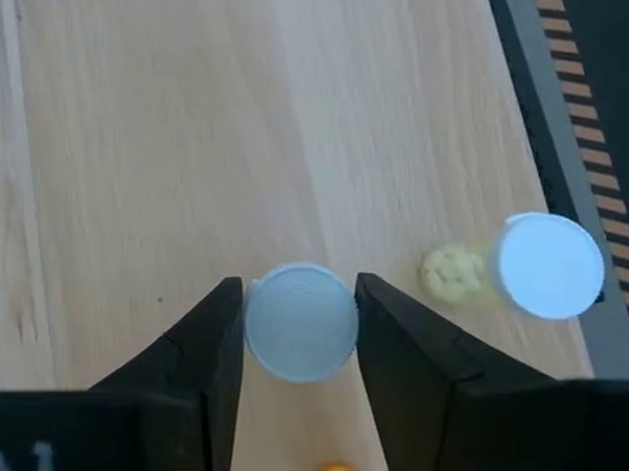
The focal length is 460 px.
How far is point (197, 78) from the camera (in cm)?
18.5
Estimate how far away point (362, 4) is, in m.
0.190
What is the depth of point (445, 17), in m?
0.189
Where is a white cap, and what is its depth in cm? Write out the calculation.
Pixel: (303, 307)
Edges: (301, 263), (301, 381)
Apparent span = 381 - 263 = 118 px
Physical span ≈ 2.7 cm
Depth = focal length * physical span / apparent span = 460 * 2.7 / 118 = 10.5 cm
